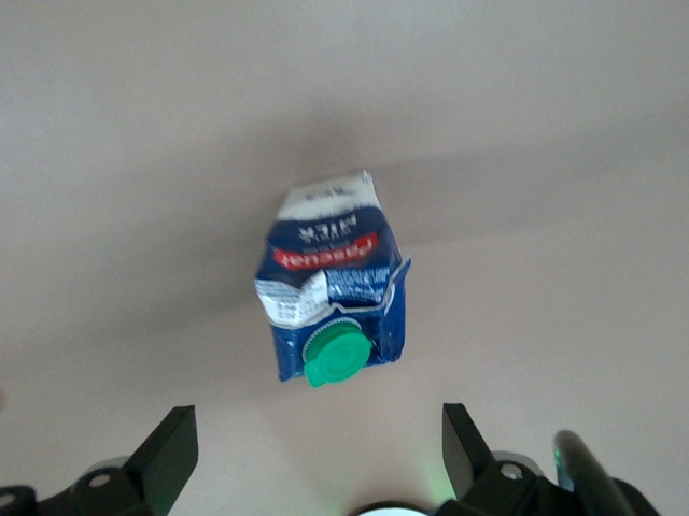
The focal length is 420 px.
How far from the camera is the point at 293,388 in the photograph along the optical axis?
0.465 m

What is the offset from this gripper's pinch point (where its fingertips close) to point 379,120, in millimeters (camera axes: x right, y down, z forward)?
(37, -173, 175)

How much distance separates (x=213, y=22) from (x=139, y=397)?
399 mm

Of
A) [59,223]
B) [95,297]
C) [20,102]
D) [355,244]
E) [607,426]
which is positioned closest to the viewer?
[355,244]

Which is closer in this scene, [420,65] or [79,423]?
[420,65]

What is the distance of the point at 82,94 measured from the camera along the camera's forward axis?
1.096 ft

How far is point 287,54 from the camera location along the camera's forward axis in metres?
0.319

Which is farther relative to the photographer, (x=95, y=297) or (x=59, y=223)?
(x=95, y=297)

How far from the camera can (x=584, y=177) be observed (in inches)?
14.00

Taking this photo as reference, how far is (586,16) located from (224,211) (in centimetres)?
32.5

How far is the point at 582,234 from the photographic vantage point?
37.8cm

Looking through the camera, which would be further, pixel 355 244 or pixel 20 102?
pixel 20 102

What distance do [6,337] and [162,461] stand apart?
17.53 inches

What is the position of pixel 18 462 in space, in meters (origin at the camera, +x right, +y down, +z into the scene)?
(-0.416, 0.258, 0.524)

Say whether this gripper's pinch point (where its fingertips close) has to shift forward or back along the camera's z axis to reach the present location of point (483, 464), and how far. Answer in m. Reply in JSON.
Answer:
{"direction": "back", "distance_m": 0.052}

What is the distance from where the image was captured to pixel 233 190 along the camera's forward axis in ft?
1.204

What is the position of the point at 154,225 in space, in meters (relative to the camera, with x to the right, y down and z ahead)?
(-0.178, -0.032, 0.383)

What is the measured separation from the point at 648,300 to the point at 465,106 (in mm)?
270

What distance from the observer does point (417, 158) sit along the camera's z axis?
35.1 cm

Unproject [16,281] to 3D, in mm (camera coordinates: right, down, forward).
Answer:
(-329, 21, 411)

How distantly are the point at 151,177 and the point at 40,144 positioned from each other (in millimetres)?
95

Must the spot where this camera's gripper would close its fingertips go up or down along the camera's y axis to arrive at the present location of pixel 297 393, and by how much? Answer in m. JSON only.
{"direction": "down", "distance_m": 0.091}

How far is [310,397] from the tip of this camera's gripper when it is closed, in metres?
0.322

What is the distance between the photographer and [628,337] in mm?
426

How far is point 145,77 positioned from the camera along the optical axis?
0.328 m

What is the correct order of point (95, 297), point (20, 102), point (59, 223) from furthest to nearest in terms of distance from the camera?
point (95, 297) → point (59, 223) → point (20, 102)

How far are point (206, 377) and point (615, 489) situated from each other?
433 millimetres
